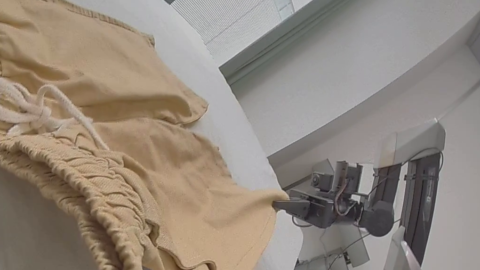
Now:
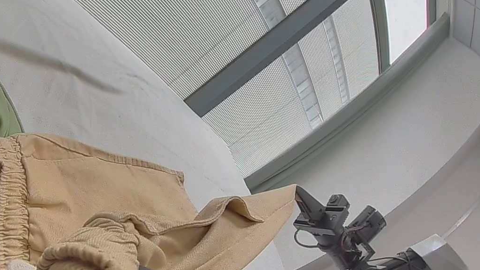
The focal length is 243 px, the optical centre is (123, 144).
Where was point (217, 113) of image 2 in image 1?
[185, 2]
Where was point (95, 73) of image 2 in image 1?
out of view
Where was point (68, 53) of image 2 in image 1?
out of view
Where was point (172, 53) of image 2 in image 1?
out of view
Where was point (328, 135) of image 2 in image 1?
[300, 24]
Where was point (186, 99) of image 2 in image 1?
out of view
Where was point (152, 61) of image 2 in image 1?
out of view
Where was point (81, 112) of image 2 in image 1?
out of view
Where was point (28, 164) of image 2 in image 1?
out of view
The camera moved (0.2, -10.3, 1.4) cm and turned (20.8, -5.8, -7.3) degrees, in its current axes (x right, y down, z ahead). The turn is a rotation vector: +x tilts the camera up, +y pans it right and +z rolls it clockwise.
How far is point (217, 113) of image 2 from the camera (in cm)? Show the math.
In image 1: (185, 2)
Lens distortion: too large to triangulate
Depth ≈ 157.0 cm
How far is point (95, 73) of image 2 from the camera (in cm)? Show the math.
In image 1: out of view, so can't triangulate
Depth ≈ 58.2 cm
